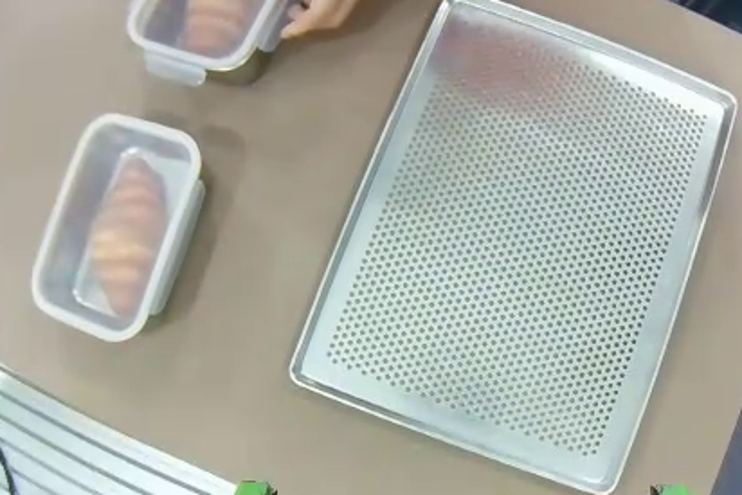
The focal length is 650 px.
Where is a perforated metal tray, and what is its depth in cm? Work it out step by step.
Pixel: (494, 308)
Endpoints: (363, 180), (679, 298)
Apparent size = sqrt((679 - 363)^2 + (298 - 180)^2) = 337 px
Real size ≈ 30.8 cm
Distance = focal length * real size / apparent size = 650 * 30.8 / 337 = 59.4 cm
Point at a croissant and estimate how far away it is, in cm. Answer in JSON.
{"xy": [126, 233], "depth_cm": 54.0}
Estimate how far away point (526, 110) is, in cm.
59.1
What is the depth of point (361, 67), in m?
0.590
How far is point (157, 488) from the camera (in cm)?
68.8
